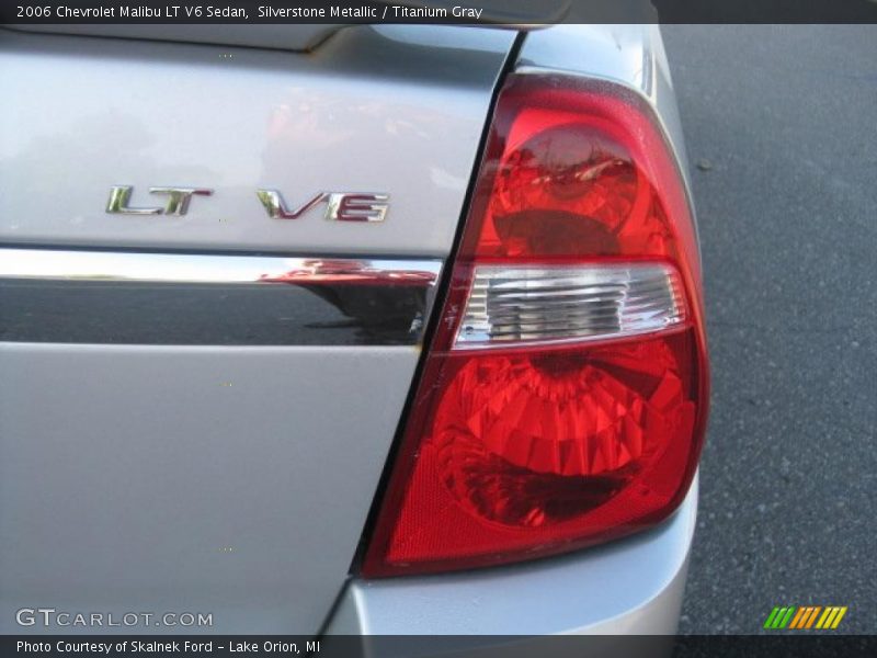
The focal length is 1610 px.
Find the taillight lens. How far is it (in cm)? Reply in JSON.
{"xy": [555, 342], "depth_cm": 123.7}
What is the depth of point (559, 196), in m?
1.195
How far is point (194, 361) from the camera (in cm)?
119.0
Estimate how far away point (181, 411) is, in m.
1.205
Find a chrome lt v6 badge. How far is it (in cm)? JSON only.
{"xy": [269, 201], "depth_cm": 116.2}
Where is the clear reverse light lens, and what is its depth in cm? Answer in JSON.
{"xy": [570, 303], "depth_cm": 123.0}
